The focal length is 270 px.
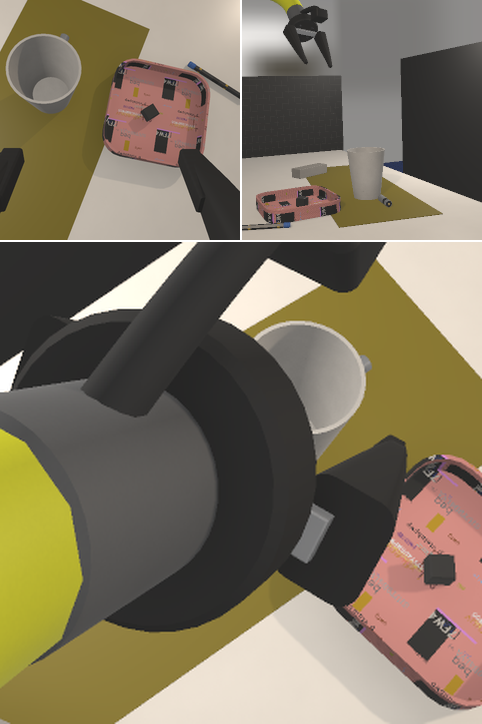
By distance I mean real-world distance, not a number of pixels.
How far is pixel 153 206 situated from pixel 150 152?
3.18 inches

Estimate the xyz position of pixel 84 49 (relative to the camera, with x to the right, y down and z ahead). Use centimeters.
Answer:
(-5.8, -11.5, 44.6)

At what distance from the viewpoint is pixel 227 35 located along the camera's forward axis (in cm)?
49.8

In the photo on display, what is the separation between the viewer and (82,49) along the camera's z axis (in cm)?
44.5

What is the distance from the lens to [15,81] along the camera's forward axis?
331mm

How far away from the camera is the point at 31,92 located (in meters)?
0.407

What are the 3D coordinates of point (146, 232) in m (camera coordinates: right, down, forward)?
(0.038, 0.165, 0.406)

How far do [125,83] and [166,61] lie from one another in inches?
3.31

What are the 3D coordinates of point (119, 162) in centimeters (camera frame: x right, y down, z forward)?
(-0.1, 6.5, 42.0)

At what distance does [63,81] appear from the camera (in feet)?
1.383

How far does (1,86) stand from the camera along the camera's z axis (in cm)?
41.1

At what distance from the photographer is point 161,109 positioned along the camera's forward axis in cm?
44.4

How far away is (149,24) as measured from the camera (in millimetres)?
477

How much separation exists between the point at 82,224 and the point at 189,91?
269mm

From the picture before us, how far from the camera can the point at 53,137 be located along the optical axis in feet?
1.341

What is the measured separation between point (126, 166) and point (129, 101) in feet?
0.336
